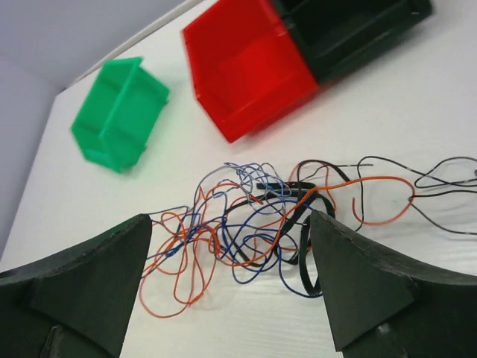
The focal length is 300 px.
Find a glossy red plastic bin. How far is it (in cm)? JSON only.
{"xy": [252, 76], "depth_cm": 40.9}
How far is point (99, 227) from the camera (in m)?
0.49
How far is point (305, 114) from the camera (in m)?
0.34
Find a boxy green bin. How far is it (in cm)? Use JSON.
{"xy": [116, 117], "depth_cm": 44.0}
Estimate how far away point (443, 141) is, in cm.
25.0
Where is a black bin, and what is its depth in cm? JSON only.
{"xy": [337, 29], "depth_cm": 35.4}
